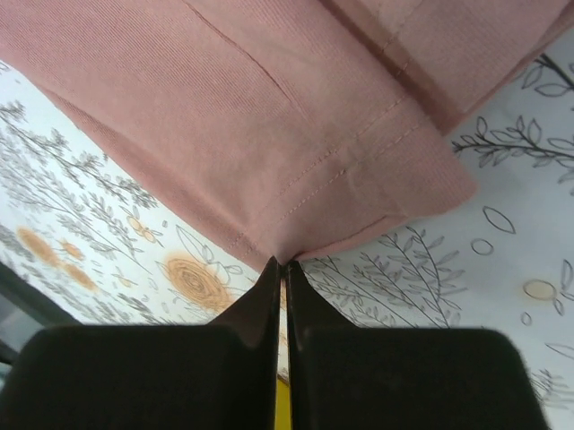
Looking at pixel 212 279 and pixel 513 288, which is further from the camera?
pixel 212 279

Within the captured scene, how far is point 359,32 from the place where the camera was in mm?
83

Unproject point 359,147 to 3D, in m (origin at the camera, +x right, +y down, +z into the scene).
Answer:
(0.020, -0.020, 0.100)

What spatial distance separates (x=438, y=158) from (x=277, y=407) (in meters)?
0.07

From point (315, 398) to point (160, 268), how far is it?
197mm

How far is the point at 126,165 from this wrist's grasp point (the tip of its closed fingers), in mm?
81

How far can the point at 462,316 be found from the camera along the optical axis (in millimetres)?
128

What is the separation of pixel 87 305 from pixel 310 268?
267 mm

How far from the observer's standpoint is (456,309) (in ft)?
0.42

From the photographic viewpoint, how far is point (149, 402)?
0.097ft

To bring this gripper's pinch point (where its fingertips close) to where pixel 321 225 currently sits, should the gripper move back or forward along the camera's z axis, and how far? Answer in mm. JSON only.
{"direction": "back", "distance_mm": 26}

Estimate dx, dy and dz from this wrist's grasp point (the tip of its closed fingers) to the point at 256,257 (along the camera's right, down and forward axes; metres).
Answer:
(-0.012, -0.003, 0.002)

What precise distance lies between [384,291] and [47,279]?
1.061 ft

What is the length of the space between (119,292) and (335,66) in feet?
0.80

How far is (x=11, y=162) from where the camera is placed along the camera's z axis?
0.695ft

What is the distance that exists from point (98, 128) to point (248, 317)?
11.5 cm

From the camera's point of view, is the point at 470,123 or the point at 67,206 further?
the point at 67,206

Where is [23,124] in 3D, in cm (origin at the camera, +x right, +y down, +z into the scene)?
(-13.6, -4.9, 17.9)

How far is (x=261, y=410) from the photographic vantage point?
0.206ft

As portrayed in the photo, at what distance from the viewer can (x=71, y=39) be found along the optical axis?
0.12 meters

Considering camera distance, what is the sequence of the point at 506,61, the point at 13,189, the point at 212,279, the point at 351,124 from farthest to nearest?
the point at 13,189 > the point at 212,279 > the point at 351,124 > the point at 506,61

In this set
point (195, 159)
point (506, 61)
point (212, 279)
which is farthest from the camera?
point (212, 279)

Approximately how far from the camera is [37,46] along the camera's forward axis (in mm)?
131

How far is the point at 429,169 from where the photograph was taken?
0.09 meters

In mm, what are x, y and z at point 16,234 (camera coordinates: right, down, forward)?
(-224, 13, 288)

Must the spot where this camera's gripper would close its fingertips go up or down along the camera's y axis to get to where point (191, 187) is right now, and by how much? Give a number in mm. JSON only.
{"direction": "up", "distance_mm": 32}

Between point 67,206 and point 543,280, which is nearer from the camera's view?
point 543,280
